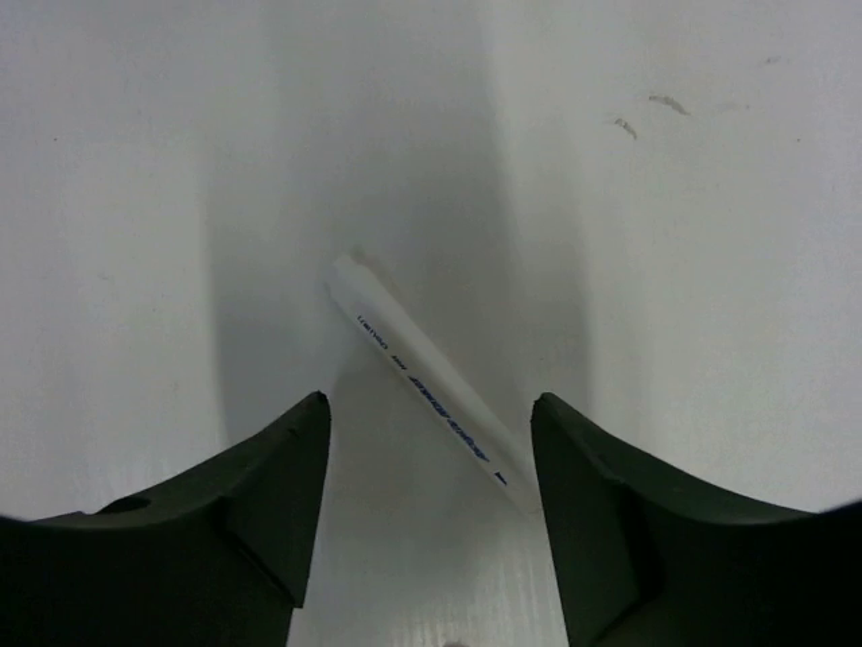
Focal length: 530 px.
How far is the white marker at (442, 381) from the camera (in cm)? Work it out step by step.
Physical size ~ 1.3 cm
Edges: (423, 398), (455, 370)
Size in the image = sqrt((455 - 423)**2 + (398 - 370)**2) = 43 px
Depth = focal length * physical size / size in the image = 530 * 1.3 / 43 = 16.0 cm
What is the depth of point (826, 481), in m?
0.168
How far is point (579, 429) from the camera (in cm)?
11.4
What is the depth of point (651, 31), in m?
0.171
